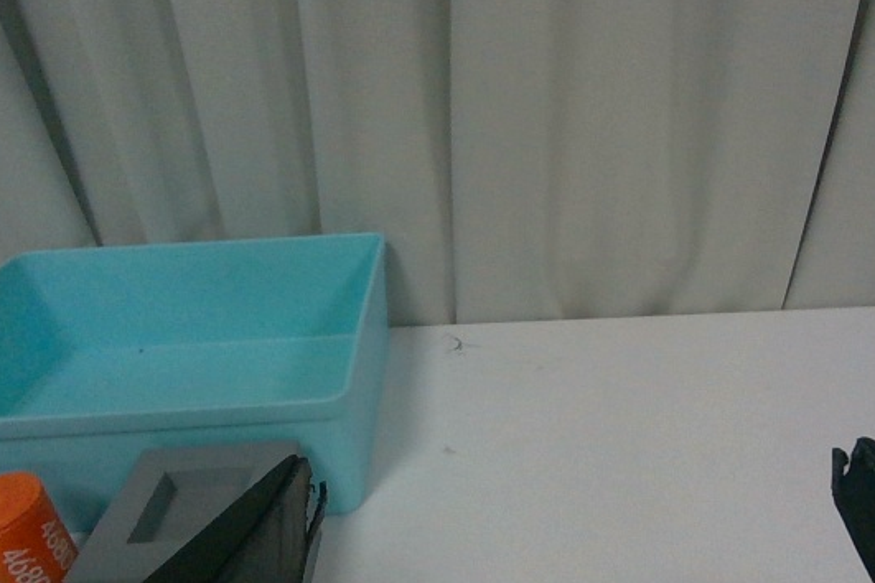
the move, not forward, that aims the claw at the cylinder located at column 22, row 549? A rough figure will do.
10in left, then 8in down
Give the along-axis distance from the fingertip plane to the cylinder located at column 22, row 549. A rough figure will do.
around 6in
